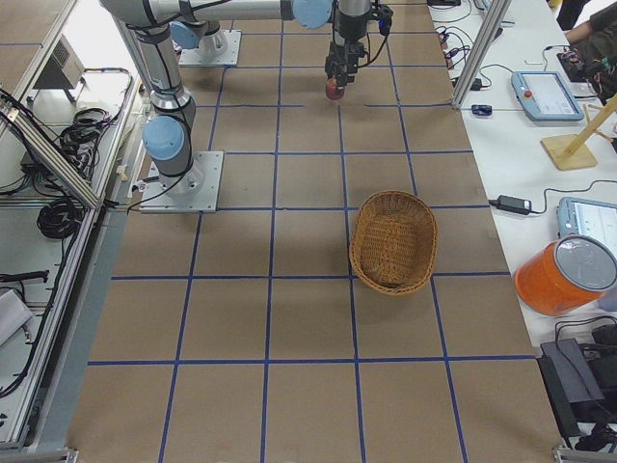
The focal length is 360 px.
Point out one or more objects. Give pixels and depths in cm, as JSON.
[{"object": "wooden stand", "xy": [572, 151], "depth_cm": 136.3}, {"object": "black power adapter", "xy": [506, 204], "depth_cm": 125.4}]
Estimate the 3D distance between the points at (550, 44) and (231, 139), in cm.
162.3
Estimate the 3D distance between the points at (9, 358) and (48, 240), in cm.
58.8
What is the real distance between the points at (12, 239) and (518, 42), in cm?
276.6
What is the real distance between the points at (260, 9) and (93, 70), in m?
2.373
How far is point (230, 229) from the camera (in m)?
1.150
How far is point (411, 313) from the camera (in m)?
1.006
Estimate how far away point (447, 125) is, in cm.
136.2
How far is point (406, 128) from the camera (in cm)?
135.5
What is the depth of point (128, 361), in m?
0.952
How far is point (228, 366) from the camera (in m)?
0.940
